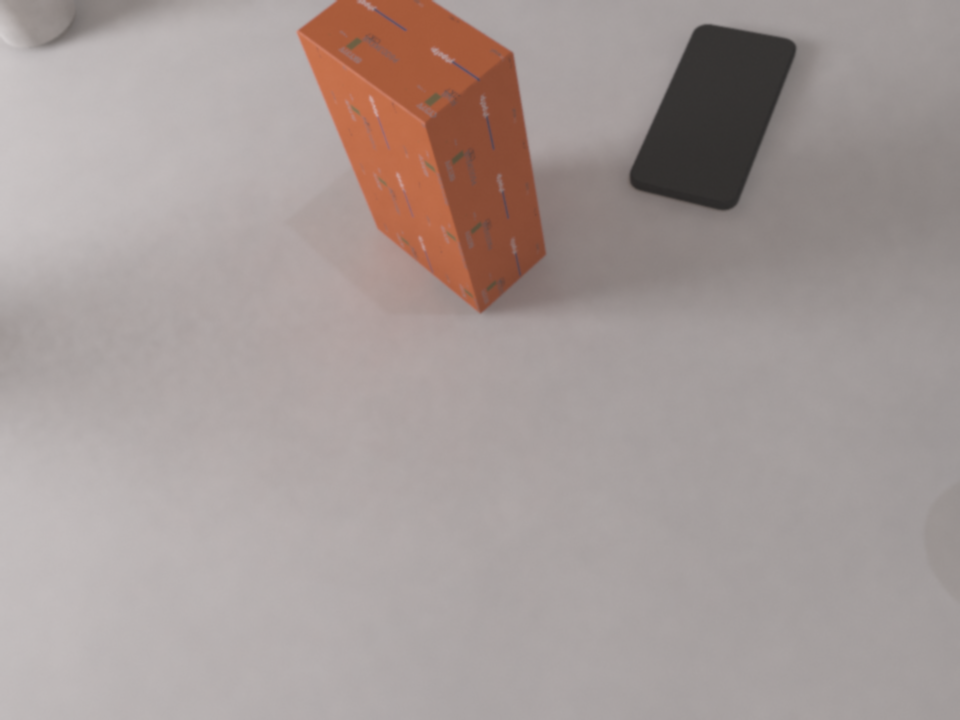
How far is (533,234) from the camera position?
622mm

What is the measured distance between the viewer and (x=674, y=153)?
666mm

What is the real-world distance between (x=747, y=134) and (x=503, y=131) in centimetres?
21.9

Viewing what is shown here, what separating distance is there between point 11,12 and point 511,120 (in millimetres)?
506

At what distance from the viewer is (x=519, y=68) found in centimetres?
73.7

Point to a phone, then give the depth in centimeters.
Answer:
(713, 116), 67.6 centimeters

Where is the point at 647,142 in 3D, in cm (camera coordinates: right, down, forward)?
(11.7, -15.1, 67.4)

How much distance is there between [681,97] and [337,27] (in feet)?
0.91

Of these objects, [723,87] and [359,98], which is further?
[723,87]

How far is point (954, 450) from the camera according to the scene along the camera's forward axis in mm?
547

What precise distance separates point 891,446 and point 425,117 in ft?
1.05

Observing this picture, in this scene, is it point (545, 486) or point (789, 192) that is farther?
point (789, 192)

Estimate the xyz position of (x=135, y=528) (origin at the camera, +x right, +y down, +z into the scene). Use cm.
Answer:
(-21.4, 10.5, 60.2)

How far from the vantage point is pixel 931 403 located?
0.56 metres

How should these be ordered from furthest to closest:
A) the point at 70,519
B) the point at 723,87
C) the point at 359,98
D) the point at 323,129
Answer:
1. the point at 323,129
2. the point at 723,87
3. the point at 70,519
4. the point at 359,98

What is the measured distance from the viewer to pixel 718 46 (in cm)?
70.6

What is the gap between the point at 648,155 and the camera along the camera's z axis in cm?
66.9

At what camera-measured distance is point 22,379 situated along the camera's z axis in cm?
67.0
